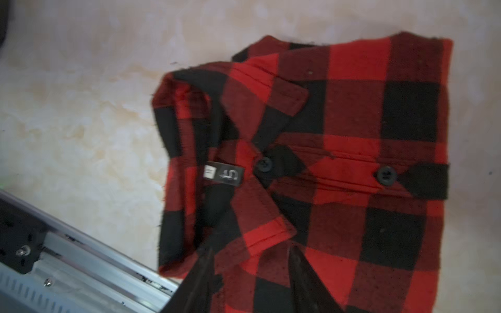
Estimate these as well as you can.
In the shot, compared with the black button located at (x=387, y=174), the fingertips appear lower.
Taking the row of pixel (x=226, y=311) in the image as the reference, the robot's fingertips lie above it.
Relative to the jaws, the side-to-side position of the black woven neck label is 21mm to the left.
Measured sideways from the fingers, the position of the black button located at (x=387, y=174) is 98mm to the right.
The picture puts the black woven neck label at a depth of 161mm.
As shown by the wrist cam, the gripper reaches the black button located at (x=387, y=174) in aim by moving up.
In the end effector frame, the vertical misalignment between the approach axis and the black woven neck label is 2mm up.
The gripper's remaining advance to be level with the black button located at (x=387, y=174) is 41mm.
